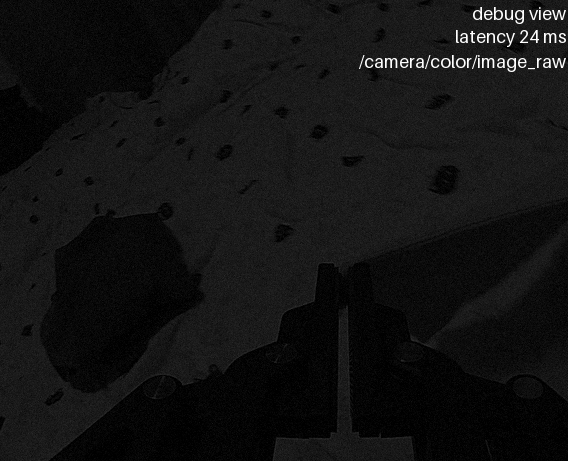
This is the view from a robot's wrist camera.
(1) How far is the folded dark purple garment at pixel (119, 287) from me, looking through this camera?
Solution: 15.2 inches
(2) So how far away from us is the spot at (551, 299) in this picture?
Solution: 7.6 inches
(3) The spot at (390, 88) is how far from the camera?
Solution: 19.2 inches
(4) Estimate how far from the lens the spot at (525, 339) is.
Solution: 7.6 inches
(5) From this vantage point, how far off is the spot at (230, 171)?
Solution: 22.0 inches
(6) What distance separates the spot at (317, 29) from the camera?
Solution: 31.8 inches
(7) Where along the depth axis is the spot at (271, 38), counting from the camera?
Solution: 32.9 inches
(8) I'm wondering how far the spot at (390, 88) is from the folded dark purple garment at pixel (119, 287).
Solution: 16.5 inches
